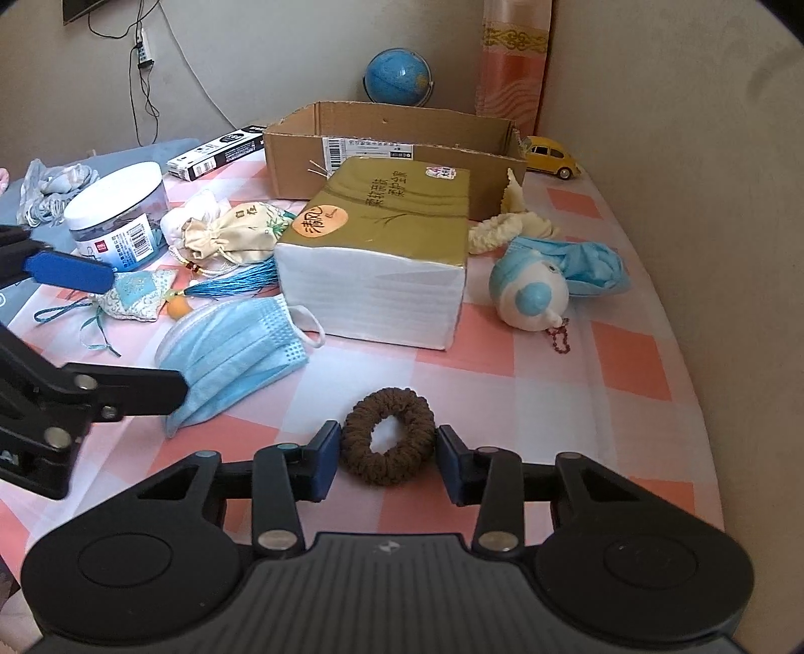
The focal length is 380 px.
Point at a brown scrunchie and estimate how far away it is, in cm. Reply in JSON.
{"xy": [389, 469], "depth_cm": 14.4}
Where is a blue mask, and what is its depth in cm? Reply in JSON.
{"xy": [232, 348], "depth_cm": 16.3}
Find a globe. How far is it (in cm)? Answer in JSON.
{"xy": [397, 76], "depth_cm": 87.6}
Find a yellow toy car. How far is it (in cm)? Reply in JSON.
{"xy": [545, 155], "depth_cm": 39.4}
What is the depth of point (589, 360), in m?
0.204
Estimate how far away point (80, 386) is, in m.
0.081
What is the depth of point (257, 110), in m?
1.173
